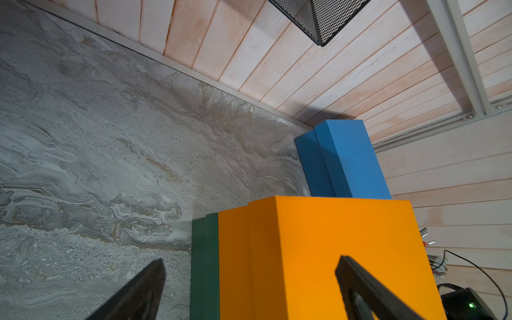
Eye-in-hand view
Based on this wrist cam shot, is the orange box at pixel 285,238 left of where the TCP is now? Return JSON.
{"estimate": false}

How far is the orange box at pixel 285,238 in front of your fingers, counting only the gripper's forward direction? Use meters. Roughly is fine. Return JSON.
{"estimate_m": 0.04}

